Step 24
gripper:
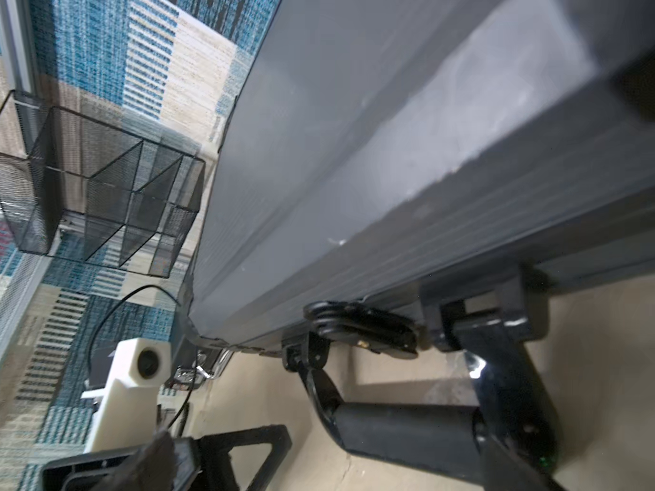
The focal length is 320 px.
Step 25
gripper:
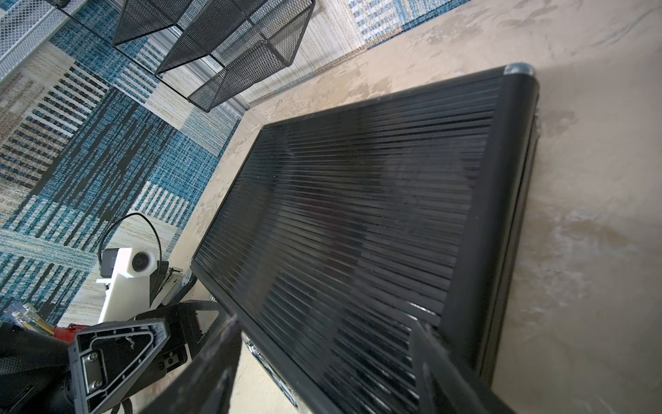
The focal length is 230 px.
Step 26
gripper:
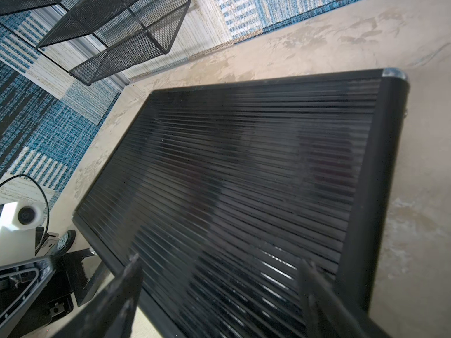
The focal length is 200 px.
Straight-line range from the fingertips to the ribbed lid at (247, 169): 0.085 metres.
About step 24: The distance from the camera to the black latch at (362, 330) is 0.130 metres.
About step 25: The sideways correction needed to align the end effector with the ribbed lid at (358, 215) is 0.021 metres right.
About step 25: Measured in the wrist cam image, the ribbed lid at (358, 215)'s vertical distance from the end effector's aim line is 0.008 metres up.
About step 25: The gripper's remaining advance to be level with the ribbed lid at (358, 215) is 0.082 metres.
